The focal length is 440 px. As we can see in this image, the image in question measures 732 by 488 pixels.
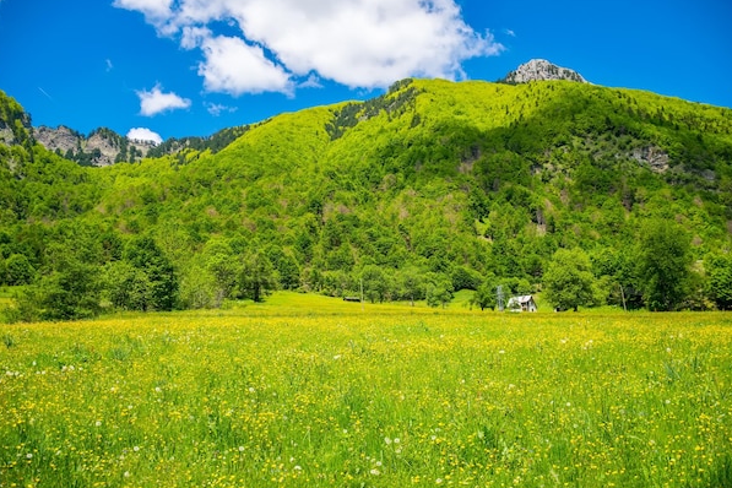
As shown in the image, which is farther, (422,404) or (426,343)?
(426,343)

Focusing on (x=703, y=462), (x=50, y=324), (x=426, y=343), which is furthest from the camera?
(x=50, y=324)

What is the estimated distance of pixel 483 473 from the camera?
6.35 meters

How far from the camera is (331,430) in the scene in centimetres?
813

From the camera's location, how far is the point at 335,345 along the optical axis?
17.9 meters

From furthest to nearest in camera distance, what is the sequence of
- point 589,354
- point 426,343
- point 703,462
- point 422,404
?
1. point 426,343
2. point 589,354
3. point 422,404
4. point 703,462

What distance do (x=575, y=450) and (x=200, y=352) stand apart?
42.7 feet

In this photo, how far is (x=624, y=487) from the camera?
6.01 meters

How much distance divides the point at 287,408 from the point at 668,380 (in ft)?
30.5

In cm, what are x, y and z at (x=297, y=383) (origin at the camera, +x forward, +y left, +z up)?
(1123, 177, -359)

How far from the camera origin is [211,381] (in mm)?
11563

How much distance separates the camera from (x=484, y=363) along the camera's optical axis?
1353 centimetres

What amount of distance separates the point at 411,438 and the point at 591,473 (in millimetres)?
2755

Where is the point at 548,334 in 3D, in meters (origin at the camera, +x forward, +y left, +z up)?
(21.20, -8.90, -4.41)

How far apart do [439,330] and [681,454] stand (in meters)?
17.3

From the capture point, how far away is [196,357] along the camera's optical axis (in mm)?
14945

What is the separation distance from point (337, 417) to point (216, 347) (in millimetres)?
10302

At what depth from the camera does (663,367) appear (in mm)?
11699

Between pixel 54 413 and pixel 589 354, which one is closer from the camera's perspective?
pixel 54 413

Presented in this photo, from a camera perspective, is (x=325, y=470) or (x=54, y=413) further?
(x=54, y=413)

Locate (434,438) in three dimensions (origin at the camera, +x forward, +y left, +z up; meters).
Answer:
(7.21, -1.14, -3.22)

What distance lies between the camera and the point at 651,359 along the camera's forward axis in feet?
44.4

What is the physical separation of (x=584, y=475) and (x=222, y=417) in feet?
21.2
